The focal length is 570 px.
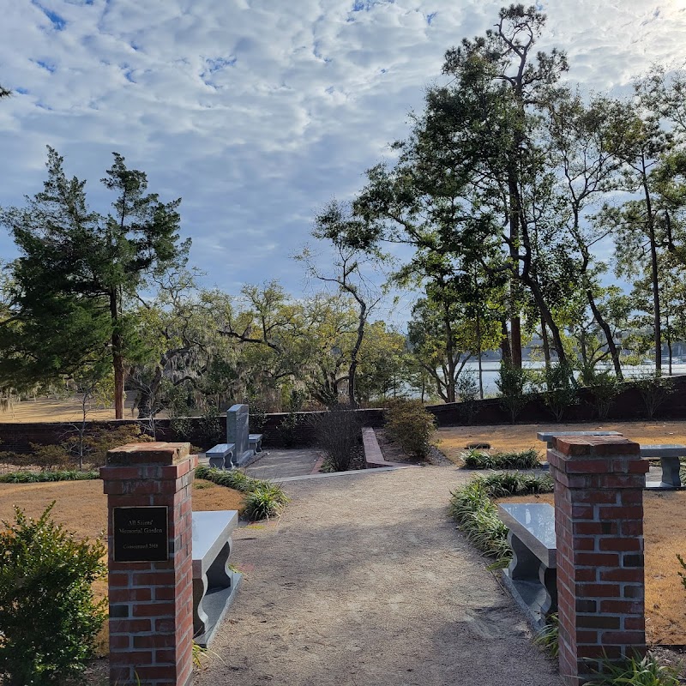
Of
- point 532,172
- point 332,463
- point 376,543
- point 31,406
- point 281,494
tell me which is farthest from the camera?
point 31,406

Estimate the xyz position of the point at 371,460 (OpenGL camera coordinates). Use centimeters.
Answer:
(52, -213, -1029)

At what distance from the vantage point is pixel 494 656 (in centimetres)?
331

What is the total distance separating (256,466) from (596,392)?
9.79m

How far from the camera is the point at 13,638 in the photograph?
264 cm

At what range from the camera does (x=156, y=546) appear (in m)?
2.72

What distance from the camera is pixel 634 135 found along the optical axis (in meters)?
21.4

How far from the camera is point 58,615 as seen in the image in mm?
2736

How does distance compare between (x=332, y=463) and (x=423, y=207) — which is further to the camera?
(x=423, y=207)

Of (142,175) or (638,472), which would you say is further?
(142,175)

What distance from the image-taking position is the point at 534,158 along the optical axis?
20.9 metres

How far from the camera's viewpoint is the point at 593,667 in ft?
8.97

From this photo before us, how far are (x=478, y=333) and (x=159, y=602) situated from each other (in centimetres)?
2235

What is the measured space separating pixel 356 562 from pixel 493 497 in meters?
2.73

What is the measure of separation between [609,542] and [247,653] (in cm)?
217

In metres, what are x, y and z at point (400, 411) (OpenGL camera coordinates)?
(1.26, -1.51, -12.59)

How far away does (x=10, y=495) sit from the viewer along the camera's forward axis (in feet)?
28.0

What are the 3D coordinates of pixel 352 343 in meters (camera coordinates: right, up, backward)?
(0.44, -0.02, -28.11)

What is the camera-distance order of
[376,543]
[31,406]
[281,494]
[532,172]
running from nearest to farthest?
[376,543], [281,494], [532,172], [31,406]

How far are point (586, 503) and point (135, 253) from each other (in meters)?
20.9

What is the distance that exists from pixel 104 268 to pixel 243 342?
899cm

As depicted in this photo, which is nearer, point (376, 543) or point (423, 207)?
point (376, 543)

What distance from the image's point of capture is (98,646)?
3.13m
